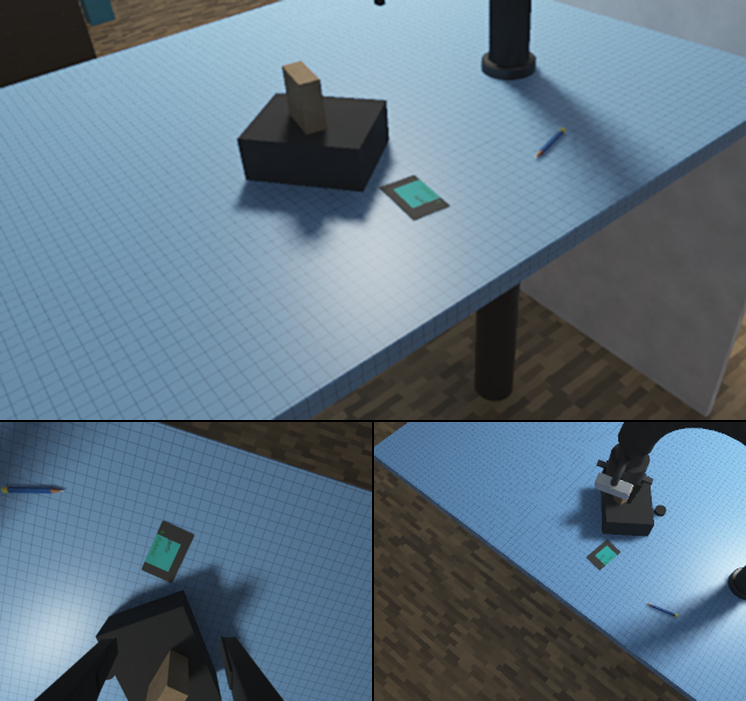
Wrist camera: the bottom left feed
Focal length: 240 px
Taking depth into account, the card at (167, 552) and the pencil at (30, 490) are 216 mm apart.
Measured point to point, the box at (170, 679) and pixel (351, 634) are 327 mm apart.
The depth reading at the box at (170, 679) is 286 mm.
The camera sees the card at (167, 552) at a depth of 376 mm.
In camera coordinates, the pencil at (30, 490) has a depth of 347 mm.
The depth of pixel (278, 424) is 1073 mm.
